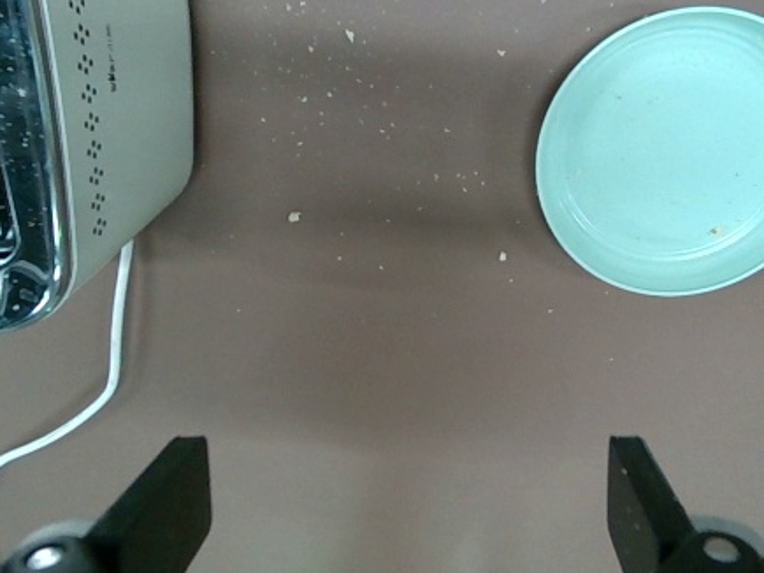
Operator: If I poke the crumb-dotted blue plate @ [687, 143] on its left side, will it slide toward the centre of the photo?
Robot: No.
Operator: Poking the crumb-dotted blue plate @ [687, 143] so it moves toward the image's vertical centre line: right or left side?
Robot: Right.
